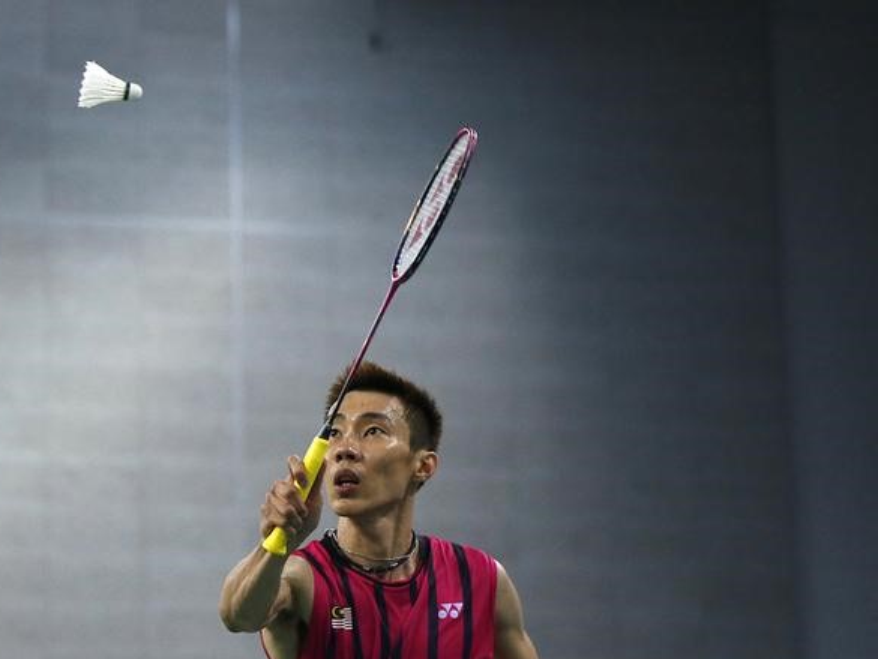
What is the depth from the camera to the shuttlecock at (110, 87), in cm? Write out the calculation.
Edge pixels: (78, 89), (143, 89)
Real span across the line of sight: about 20.1 cm
Apparent span = 143 - 78 = 65 px
Focal length: about 3150 px
Depth = focal length * real span / apparent span = 3150 * 20.1 / 65 = 974.1 cm
